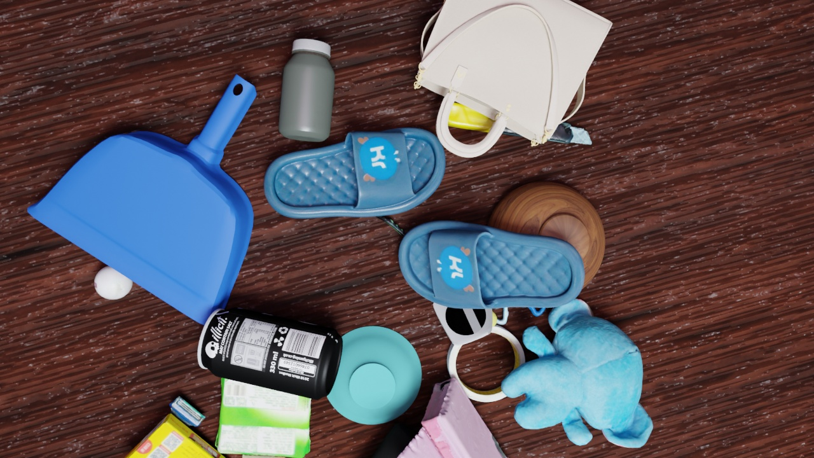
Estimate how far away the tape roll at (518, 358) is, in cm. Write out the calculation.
Edge pixels: (446, 361), (525, 361)
Real size ~ 9.6 cm
Size in pixels = 525 - 446 = 79 px
Focal length ~ 580 px
Distance = focal length * real size / size in pixels = 580 * 9.6 / 79 = 70.5 cm
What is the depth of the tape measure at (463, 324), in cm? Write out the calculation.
Edge pixels: (436, 315), (494, 321)
Real size ~ 7.0 cm
Size in pixels = sqrt((494 - 436)**2 + (321 - 315)**2) = 58 px
Distance = focal length * real size / size in pixels = 580 * 7.0 / 58 = 70.0 cm
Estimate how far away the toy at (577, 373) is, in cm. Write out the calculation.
Edge pixels: (501, 382), (642, 382)
Real size ~ 16.4 cm
Size in pixels = 642 - 501 = 141 px
Distance = focal length * real size / size in pixels = 580 * 16.4 / 141 = 67.5 cm
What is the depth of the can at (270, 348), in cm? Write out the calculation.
Edge pixels: (200, 335), (338, 367)
Real size ~ 16.1 cm
Size in pixels = sqrt((338 - 200)**2 + (367 - 335)**2) = 142 px
Distance = focal length * real size / size in pixels = 580 * 16.1 / 142 = 65.8 cm
